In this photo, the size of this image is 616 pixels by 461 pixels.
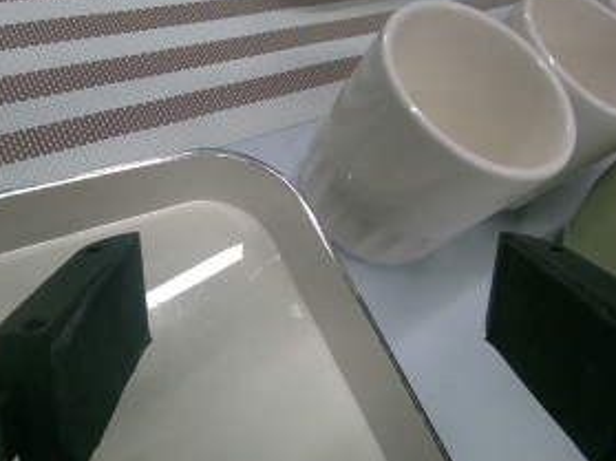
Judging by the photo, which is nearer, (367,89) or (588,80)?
(367,89)

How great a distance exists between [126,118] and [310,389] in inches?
4.39

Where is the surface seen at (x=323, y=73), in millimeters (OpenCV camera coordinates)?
(6, -70, 215)

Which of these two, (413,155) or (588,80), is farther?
(588,80)

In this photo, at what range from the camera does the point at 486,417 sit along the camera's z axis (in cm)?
16.9

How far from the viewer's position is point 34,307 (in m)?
0.068

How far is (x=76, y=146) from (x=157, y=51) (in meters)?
0.055

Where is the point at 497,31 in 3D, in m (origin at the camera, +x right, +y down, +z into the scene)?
(0.059, -0.062, 0.153)

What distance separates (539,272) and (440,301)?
0.101 m

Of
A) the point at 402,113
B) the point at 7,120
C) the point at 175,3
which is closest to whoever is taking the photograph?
the point at 402,113

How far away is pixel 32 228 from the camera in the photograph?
127mm

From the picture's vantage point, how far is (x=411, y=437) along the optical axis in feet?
0.449

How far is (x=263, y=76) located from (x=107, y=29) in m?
0.064

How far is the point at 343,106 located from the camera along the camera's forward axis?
0.478ft

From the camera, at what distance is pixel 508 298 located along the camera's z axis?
3.65 inches

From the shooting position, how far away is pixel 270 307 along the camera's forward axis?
152 millimetres

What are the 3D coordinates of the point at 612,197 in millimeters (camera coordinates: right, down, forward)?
(105, -11, 173)

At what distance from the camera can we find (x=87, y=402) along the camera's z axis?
0.070 m

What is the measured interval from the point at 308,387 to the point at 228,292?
38 millimetres

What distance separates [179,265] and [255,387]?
43 mm

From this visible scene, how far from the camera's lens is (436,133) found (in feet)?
0.390

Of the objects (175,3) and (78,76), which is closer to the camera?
(78,76)

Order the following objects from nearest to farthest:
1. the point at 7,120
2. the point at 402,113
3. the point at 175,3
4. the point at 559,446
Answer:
the point at 402,113 < the point at 7,120 < the point at 559,446 < the point at 175,3
